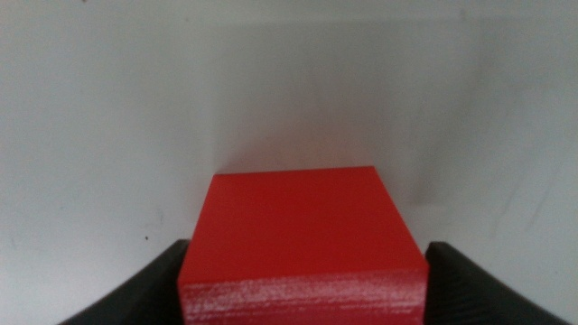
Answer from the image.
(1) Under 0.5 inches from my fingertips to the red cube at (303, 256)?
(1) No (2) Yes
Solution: 1
